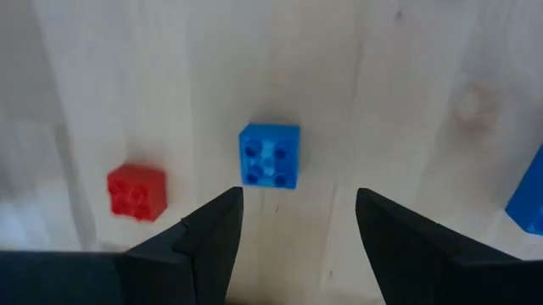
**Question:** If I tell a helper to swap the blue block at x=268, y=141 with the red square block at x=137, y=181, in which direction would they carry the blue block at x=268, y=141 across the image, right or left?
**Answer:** left

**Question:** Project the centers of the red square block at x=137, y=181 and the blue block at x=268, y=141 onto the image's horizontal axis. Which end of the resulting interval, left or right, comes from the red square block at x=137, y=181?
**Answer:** left

